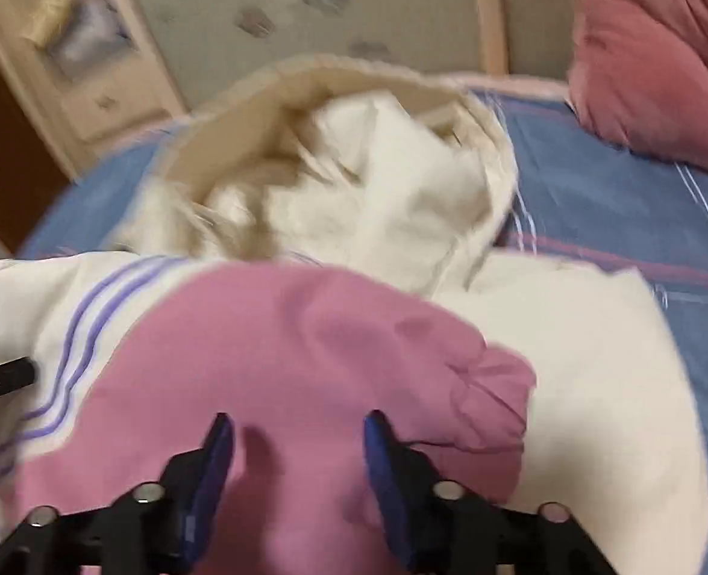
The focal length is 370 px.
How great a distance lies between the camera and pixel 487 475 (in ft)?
0.353

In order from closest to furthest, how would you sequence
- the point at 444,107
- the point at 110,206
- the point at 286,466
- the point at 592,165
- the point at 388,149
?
the point at 286,466 < the point at 388,149 < the point at 444,107 < the point at 592,165 < the point at 110,206

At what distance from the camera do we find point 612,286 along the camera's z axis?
0.577ft

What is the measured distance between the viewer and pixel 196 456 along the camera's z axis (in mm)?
78

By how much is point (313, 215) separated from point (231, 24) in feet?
2.233

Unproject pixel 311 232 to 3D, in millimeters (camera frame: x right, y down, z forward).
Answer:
(-34, -45, 298)

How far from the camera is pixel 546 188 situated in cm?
35.8

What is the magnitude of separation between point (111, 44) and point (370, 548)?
120.5cm

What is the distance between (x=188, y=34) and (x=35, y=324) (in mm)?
821

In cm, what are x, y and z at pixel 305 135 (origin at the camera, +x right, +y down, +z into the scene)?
(-4.2, -14.6, 33.0)

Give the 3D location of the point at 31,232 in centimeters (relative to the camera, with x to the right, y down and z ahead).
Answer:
(-147.6, -31.4, 123.2)

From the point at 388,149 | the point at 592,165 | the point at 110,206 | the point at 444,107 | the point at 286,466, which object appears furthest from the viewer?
the point at 110,206

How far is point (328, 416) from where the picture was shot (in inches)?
4.67

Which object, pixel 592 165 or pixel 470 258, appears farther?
pixel 592 165

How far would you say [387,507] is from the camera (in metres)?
0.076

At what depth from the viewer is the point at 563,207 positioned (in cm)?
33.6

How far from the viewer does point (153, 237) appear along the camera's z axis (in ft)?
0.780

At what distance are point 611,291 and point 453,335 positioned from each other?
4.74 inches

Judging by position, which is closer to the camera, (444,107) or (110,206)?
(444,107)

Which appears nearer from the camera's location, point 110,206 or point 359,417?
point 359,417

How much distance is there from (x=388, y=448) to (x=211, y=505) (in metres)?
0.046

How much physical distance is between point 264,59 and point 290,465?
87.1 centimetres

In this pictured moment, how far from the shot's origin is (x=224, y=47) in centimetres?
70.1
